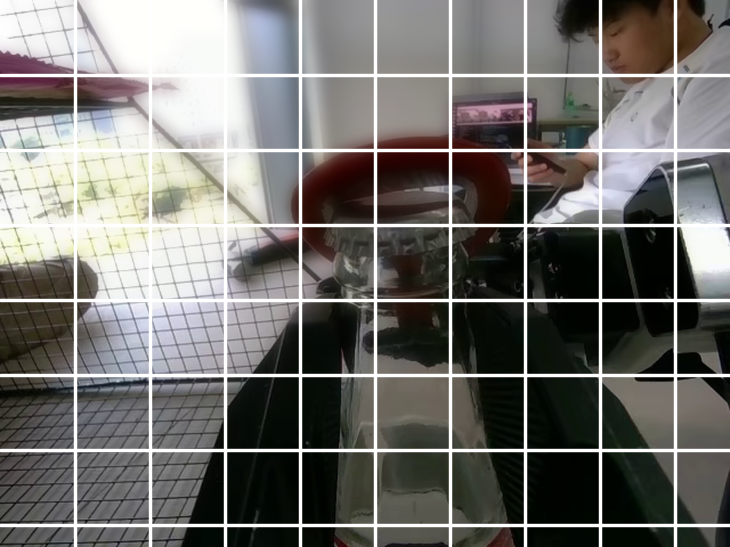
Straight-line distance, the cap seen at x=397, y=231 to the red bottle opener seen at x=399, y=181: 10 mm.
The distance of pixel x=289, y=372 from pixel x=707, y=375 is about 158 mm.
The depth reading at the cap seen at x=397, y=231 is 79 mm.
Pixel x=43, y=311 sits 396 mm from the camera.
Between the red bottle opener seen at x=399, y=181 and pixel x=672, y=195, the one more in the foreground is the red bottle opener seen at x=399, y=181.
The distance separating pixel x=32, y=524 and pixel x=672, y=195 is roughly 308 mm.
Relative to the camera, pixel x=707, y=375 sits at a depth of 158 mm.
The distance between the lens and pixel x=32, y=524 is 226 mm.
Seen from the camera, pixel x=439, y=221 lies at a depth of 82 mm.
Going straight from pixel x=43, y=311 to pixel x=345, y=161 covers 428 mm.
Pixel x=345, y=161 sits 77 mm from the camera.
